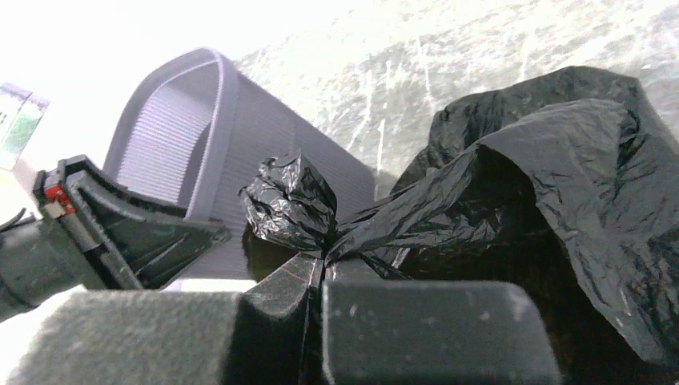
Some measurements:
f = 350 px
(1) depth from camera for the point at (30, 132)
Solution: about 19.7 centimetres
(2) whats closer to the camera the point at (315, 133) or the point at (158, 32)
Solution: the point at (315, 133)
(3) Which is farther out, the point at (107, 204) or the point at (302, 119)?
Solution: the point at (302, 119)
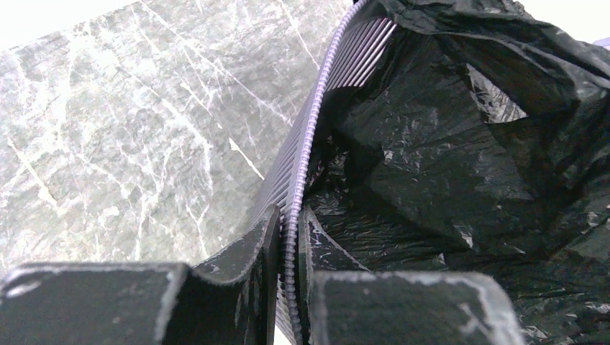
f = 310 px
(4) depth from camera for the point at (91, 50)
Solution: about 44.7 centimetres
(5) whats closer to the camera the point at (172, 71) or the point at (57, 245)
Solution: the point at (57, 245)
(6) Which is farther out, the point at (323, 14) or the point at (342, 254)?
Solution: the point at (323, 14)
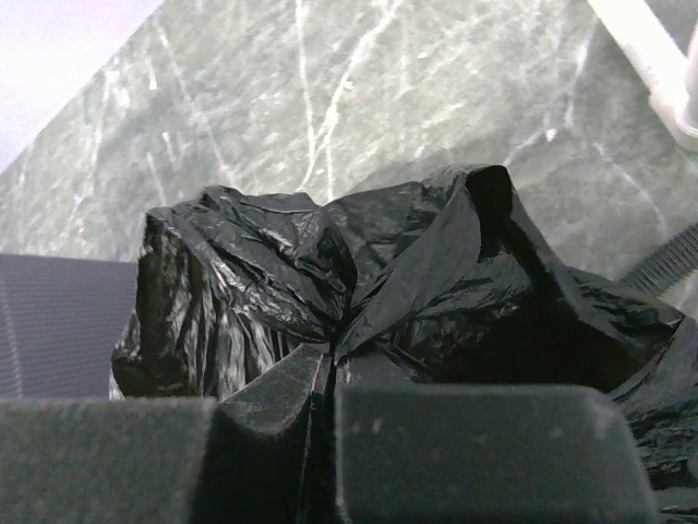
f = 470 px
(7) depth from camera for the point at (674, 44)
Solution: about 29.2 centimetres
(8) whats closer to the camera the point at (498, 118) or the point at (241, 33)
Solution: the point at (498, 118)
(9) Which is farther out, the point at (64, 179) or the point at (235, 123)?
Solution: the point at (64, 179)
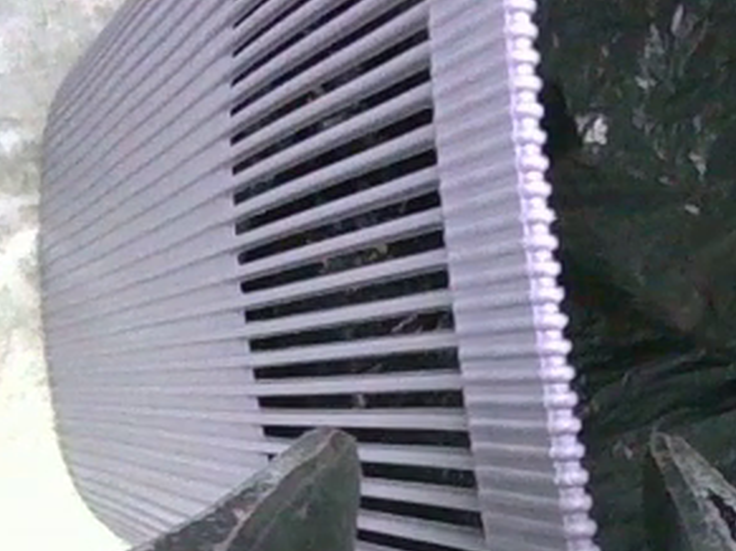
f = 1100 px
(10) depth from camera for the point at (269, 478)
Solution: about 12.2 centimetres
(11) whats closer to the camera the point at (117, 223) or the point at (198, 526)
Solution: the point at (198, 526)
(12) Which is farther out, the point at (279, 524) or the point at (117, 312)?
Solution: the point at (117, 312)
